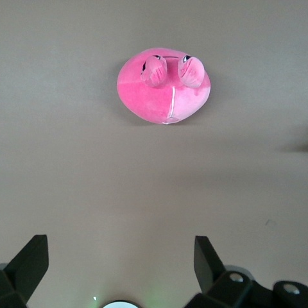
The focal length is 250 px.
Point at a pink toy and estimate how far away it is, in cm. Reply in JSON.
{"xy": [160, 96], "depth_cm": 46.2}
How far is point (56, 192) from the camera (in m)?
0.652
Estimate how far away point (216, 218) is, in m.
0.649
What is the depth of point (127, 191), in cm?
64.4
